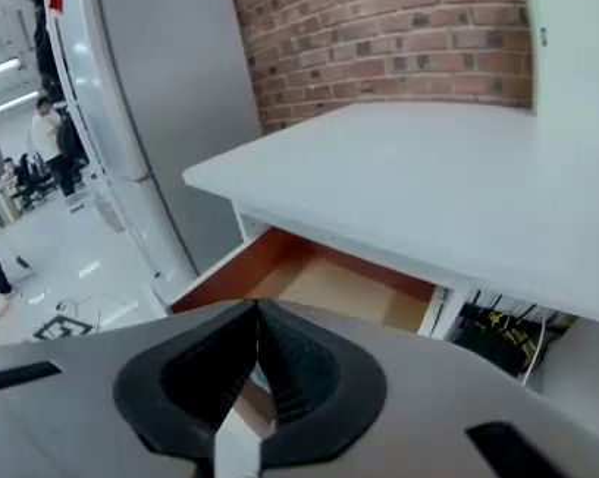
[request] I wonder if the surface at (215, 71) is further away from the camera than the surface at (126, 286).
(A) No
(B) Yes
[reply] A
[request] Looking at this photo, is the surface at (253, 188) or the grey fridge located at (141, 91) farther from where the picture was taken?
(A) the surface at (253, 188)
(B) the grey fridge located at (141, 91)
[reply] B
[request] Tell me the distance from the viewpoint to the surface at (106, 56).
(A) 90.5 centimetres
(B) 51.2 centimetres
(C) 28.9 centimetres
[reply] C
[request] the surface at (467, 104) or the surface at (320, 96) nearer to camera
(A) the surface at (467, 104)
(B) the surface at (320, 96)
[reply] A
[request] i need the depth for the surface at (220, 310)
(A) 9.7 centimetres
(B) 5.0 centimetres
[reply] A
